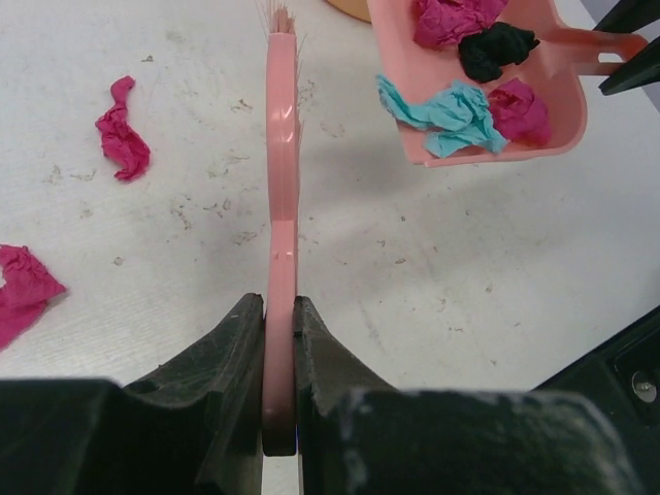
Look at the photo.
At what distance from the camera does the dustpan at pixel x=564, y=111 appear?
From the look of it, the dustpan at pixel x=564, y=111 is 278 mm from the camera.
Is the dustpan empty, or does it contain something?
It contains crumpled pieces.
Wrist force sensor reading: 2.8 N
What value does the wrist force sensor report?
2.8 N
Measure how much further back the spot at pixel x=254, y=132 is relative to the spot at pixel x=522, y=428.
The camera's distance to the spot at pixel x=254, y=132 is greater than its distance to the spot at pixel x=522, y=428 by 381 mm.
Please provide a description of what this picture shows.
A gripper holds a pink brush above a white surface scattered with crumbs and magenta wads, while another gripper holds a pink dustpan containing crumpled magenta, black and teal pieces.
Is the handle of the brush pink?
Yes, it is pink.
